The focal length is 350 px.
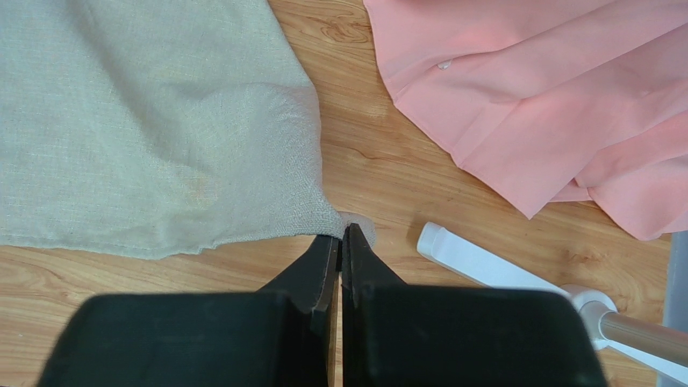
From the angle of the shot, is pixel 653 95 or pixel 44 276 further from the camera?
pixel 653 95

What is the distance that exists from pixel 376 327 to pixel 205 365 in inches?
0.62

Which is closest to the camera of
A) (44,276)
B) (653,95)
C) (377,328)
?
(377,328)

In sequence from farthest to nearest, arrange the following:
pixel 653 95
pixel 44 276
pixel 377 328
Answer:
pixel 653 95, pixel 44 276, pixel 377 328

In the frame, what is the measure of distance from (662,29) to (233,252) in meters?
0.370

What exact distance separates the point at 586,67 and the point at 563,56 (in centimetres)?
2.1

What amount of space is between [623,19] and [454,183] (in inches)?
6.96

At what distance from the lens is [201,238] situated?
0.291 metres

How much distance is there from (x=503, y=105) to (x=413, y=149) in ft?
0.344

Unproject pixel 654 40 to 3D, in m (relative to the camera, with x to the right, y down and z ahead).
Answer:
(0.245, -0.118, 0.267)

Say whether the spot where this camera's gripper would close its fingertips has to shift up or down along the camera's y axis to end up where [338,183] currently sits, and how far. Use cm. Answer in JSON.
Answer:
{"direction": "up", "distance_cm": 2.5}

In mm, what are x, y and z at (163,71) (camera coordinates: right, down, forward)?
(-156, -107, 304)

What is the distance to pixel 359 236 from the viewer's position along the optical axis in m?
0.125

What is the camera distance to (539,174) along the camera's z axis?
322 millimetres

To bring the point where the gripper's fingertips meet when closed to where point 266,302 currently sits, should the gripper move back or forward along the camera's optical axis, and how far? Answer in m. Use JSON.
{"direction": "back", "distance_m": 0.116}

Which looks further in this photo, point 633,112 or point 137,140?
point 633,112

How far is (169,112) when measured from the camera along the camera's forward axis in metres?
0.300

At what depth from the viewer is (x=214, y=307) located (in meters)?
0.033

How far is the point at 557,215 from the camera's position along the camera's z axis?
0.357m

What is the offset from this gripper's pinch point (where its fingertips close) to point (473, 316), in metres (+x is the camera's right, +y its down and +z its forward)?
(0.013, -0.005, -0.117)

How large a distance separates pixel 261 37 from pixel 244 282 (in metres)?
0.223

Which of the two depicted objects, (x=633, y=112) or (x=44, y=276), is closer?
(x=44, y=276)

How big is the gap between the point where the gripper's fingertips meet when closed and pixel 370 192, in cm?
18.1

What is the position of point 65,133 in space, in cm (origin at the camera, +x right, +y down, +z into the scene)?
(-23.0, -4.9, 28.7)

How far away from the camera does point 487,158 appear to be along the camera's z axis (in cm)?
33.9

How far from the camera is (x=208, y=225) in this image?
0.953 feet

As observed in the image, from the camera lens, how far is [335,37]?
13.15 inches
